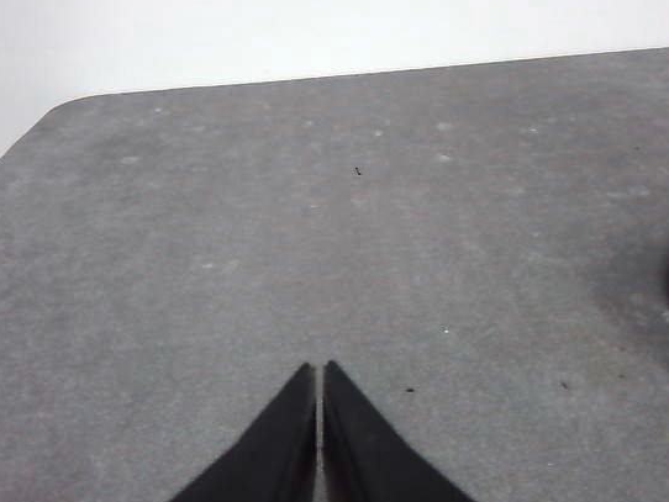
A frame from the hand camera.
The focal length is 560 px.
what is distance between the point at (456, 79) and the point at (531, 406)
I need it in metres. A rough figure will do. About 0.48 metres
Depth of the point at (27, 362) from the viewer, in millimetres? About 301 millimetres
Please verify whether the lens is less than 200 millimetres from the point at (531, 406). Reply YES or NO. NO
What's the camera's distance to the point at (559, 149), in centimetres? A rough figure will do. About 49 centimetres
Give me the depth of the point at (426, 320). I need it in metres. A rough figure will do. About 0.31 metres
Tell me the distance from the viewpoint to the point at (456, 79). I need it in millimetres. About 657 millimetres
